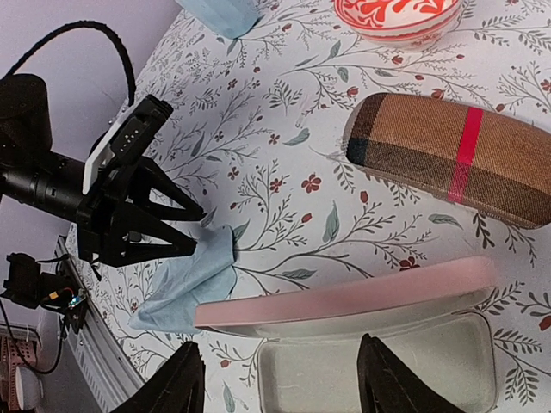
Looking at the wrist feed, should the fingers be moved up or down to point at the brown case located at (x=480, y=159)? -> up
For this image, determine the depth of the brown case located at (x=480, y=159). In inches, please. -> 5.4 inches
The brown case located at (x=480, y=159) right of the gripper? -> yes
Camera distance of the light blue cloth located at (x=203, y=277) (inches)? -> 10.4 inches
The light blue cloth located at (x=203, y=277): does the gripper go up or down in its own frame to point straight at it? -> down
